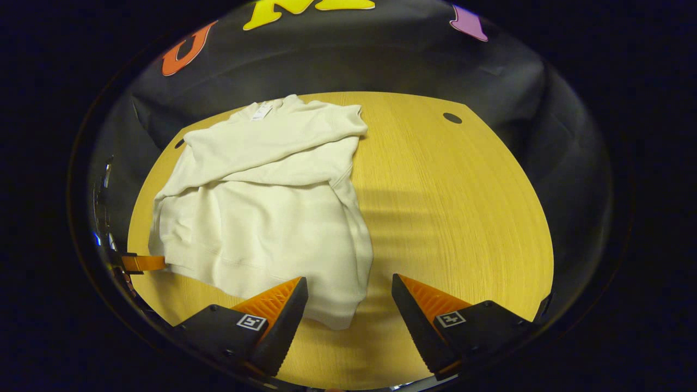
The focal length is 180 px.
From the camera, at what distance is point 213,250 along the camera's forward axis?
166mm

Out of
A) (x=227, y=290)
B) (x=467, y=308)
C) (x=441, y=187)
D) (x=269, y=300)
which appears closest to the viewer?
(x=467, y=308)

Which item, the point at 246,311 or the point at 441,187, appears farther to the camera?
the point at 441,187

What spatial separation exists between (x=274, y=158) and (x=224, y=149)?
168 mm

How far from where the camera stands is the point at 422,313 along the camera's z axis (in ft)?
0.256

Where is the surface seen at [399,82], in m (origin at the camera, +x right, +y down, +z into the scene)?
(0.159, -0.433, 0.422)

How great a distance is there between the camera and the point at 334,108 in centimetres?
35.9

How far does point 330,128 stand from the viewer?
0.309 metres

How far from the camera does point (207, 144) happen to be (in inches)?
12.29

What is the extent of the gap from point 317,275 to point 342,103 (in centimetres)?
45.0

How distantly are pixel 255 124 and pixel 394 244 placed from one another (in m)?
0.417

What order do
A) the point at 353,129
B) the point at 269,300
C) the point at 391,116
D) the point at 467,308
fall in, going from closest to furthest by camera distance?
the point at 467,308 < the point at 269,300 < the point at 353,129 < the point at 391,116

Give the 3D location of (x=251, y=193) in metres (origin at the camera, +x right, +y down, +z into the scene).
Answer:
(-0.141, -0.013, 0.223)

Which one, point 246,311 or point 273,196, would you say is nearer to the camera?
point 246,311

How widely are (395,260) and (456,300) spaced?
10.4cm

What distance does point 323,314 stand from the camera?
0.463 feet

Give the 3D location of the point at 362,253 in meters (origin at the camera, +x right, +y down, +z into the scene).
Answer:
(0.014, 0.066, 0.185)

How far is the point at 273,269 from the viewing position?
6.40 inches

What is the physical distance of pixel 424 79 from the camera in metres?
0.397

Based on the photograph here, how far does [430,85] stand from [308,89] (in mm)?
407

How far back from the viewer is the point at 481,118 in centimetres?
49.5

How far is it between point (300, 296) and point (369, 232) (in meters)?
0.118

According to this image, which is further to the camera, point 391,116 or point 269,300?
point 391,116
